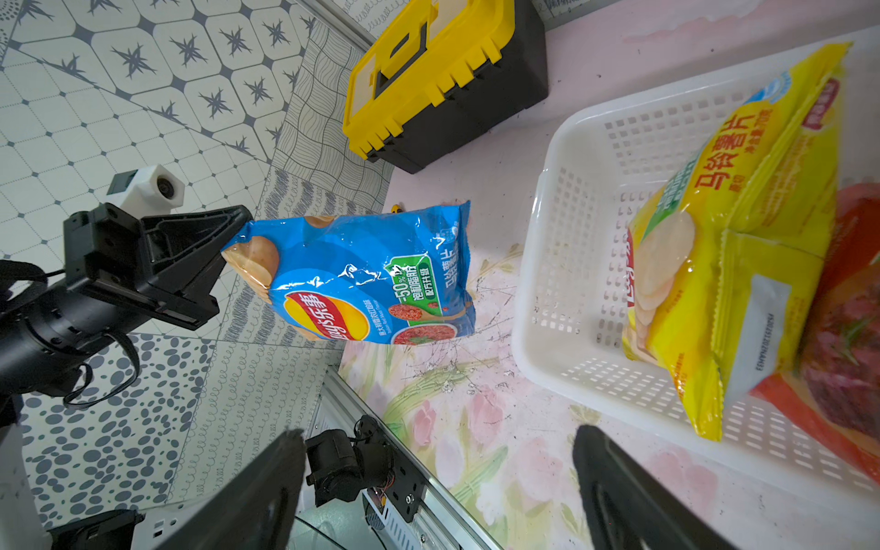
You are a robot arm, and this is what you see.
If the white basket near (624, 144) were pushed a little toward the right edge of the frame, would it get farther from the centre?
yes
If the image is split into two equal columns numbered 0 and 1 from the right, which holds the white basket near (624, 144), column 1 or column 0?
column 0
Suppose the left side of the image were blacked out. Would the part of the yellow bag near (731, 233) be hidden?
no
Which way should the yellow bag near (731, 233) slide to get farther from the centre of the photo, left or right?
right
